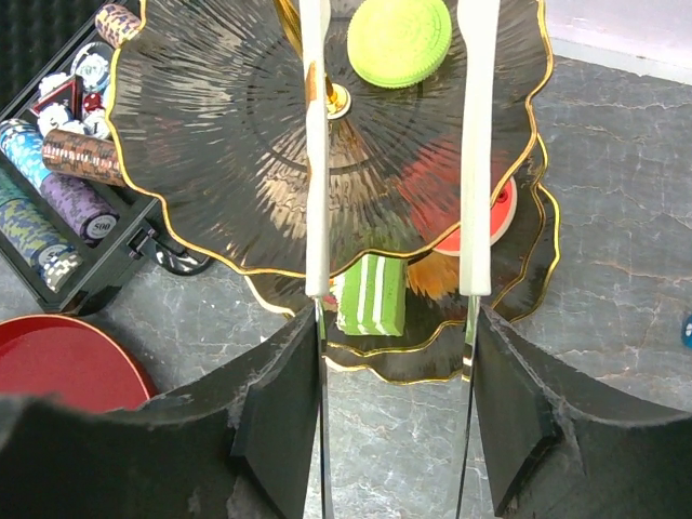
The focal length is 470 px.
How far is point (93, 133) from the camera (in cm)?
45.0
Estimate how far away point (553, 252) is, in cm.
36.5
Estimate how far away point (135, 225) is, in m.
0.424
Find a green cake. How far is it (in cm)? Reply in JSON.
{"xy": [369, 289], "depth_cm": 26.7}
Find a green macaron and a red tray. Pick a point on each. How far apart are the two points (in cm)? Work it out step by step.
Green macaron: at (400, 29), depth ≈ 19.6 cm
Red tray: at (40, 356), depth ≈ 46.7 cm
Difference in the image plane ≈ 41.3 cm
Depth difference = 46.7 − 19.6 = 27.1 cm
Straight-line distance = √(difference in the image plane² + depth difference²) = √(41.3² + 27.1²) = 49.4 cm
